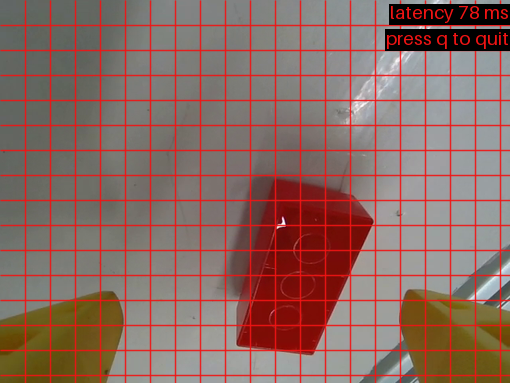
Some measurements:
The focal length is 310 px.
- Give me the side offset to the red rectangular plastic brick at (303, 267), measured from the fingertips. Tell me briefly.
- Looks like 1.5 cm right.
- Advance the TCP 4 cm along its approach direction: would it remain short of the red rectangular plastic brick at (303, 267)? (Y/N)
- N
